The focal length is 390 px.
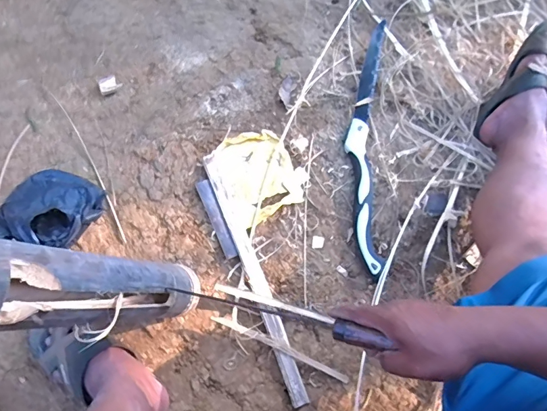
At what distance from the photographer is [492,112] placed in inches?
34.78

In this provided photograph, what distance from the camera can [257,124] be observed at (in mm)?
871

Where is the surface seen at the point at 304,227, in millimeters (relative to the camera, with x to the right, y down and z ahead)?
(61, 43, 785)

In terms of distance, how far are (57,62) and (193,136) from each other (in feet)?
1.232

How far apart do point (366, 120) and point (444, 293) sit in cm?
39.3

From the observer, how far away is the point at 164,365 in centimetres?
68.4

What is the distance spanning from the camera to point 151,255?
744 mm

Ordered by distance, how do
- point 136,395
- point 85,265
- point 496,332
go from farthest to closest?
point 136,395, point 85,265, point 496,332

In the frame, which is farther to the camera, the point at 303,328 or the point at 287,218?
the point at 287,218

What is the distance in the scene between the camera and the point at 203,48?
925 millimetres

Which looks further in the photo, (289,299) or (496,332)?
(289,299)

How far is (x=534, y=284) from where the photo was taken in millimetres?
505

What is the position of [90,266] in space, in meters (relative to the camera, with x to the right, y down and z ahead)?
(-0.216, 0.072, 0.455)

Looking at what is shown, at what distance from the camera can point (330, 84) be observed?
914mm

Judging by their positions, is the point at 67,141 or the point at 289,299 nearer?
the point at 289,299

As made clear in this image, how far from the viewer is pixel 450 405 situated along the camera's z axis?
431 millimetres

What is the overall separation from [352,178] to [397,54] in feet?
1.152

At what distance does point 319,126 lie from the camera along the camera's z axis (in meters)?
0.878

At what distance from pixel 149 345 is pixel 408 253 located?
51.9 cm

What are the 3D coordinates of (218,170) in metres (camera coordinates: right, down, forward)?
(-0.112, -0.072, 0.797)

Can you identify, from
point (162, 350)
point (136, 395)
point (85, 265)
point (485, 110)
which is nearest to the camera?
point (85, 265)

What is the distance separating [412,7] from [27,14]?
3.162 ft

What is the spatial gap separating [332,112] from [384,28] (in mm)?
267
